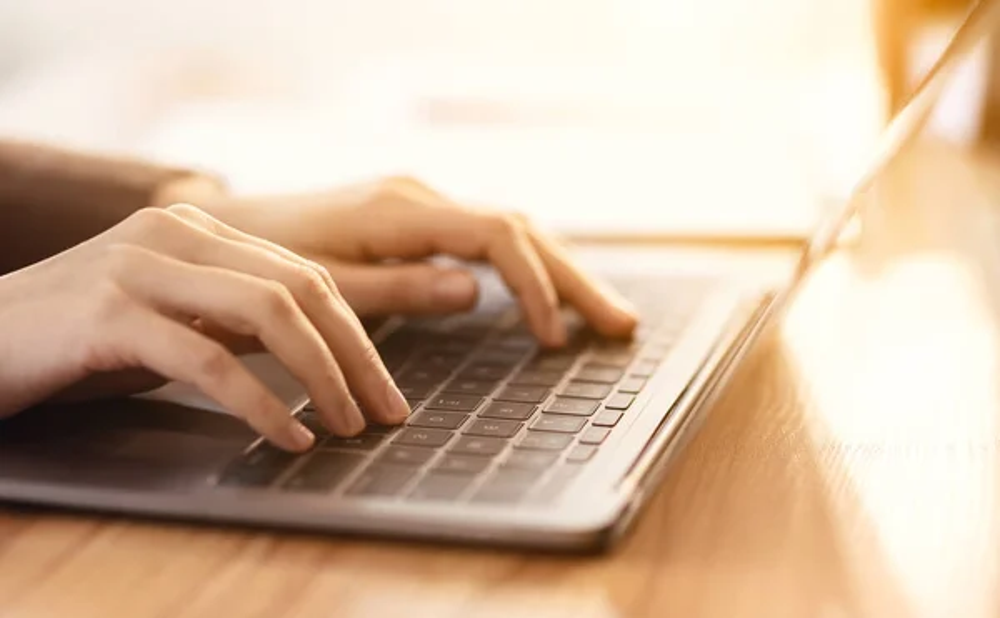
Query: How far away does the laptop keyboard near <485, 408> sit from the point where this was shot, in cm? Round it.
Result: It's 81 cm away.
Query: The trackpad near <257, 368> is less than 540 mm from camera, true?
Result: No.
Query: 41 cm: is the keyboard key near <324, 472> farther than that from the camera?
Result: Yes.
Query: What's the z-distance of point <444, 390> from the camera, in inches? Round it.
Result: About 33 in from the camera.
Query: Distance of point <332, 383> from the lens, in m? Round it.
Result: It's 0.77 m away.
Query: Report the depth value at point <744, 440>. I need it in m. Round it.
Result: That's 0.80 m.
